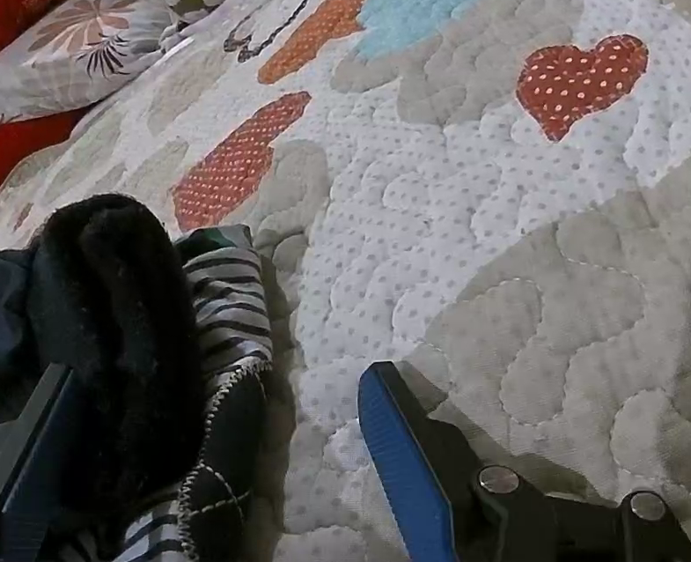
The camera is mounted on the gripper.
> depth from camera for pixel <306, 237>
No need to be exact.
Pixel <306, 237> sits about 18 cm away.
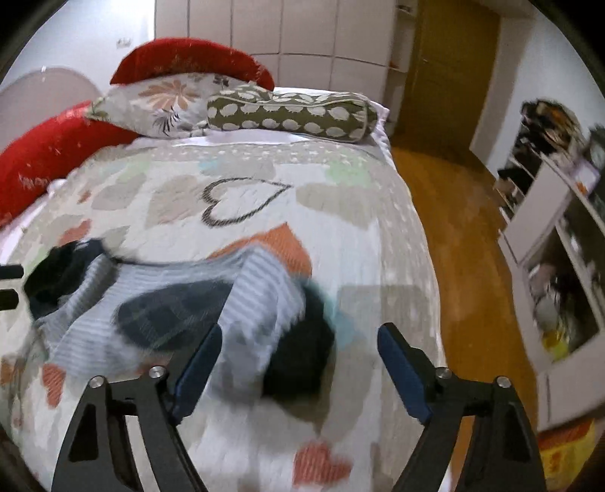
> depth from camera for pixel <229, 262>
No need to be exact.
Pixel <229, 262> sits about 19 cm away.
